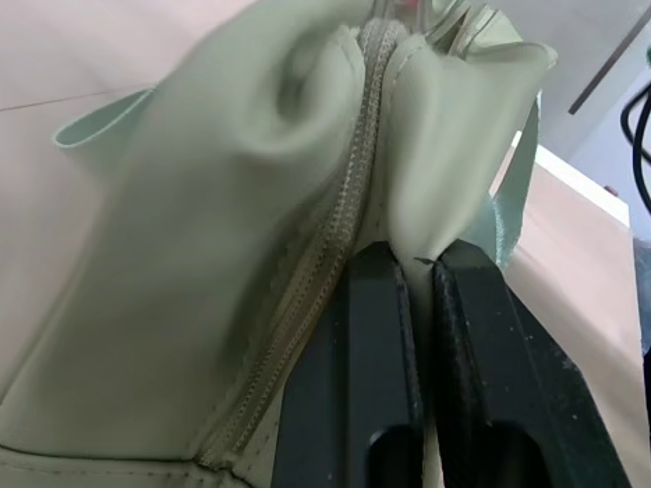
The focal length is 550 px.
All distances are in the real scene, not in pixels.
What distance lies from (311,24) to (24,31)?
1.028 ft

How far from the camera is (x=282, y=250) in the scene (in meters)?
0.092

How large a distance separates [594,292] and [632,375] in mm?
92

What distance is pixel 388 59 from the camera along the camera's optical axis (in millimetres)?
99

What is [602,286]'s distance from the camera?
0.474 m

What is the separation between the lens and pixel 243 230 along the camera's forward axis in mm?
86

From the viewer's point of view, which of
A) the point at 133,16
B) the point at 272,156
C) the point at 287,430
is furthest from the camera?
the point at 133,16

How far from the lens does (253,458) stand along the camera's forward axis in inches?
3.67

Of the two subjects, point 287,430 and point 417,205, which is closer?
point 287,430

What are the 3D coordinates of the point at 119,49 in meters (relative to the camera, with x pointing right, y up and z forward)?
(-0.139, 0.131, 0.374)

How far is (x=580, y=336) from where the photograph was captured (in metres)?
0.384

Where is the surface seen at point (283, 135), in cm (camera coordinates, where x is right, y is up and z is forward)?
(-0.6, 1.6, 8.3)

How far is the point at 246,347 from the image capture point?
94mm

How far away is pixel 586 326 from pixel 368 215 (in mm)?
365

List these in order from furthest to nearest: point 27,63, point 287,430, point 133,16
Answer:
point 133,16
point 27,63
point 287,430

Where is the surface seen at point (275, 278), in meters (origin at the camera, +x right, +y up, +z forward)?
(-0.008, -0.006, 0.093)

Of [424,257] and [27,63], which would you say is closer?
[424,257]

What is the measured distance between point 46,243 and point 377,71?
0.185m

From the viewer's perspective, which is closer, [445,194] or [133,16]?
[445,194]

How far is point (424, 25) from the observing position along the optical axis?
116 mm

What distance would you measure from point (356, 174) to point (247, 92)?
0.021 meters

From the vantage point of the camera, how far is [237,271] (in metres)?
0.089
